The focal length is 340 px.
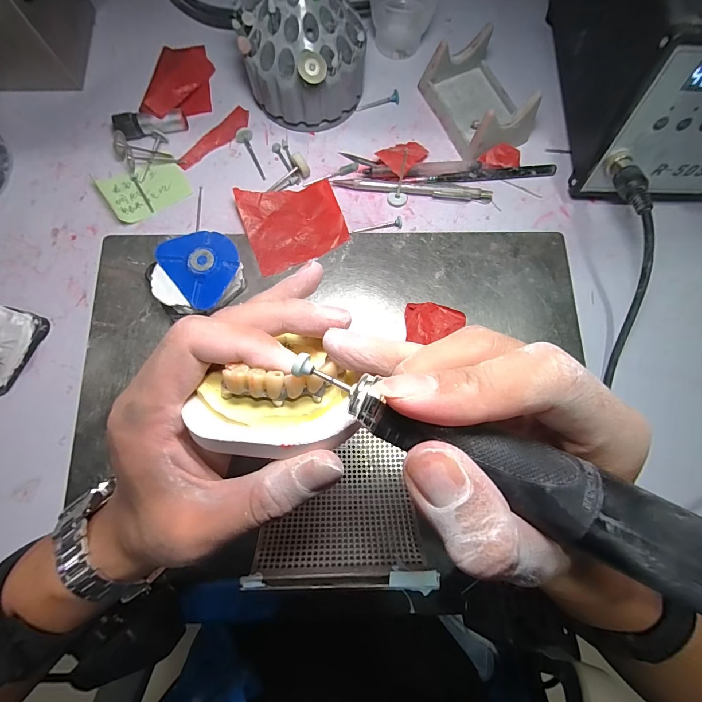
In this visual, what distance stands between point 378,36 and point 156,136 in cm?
23.3

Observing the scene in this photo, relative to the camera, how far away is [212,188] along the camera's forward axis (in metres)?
0.301

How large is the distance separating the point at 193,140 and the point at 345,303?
0.690 ft

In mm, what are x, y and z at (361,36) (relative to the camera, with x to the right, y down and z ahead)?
(8, -248, 267)

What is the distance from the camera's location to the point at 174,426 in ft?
0.422

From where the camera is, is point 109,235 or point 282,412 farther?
point 109,235

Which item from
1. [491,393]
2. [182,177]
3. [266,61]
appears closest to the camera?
[491,393]

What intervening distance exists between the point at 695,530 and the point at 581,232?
0.281 m

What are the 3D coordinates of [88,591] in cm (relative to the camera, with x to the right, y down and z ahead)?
(-12.5, 11.5, 16.1)

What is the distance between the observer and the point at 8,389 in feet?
0.856

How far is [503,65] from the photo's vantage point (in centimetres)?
33.9

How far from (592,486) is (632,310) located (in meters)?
0.235

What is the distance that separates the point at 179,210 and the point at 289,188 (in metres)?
0.098

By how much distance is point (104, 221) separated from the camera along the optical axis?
0.957 ft

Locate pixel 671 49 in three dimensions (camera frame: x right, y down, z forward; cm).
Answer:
(19.8, -18.7, 20.9)

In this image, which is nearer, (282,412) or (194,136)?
(282,412)

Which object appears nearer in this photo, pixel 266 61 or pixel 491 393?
pixel 491 393

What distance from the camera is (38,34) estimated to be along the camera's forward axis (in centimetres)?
27.4

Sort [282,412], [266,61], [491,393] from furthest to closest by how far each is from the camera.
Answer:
[266,61] → [282,412] → [491,393]

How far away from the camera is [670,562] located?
0.088m

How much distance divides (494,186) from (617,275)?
0.129m

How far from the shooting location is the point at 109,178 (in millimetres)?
299

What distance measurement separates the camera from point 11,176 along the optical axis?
298 millimetres
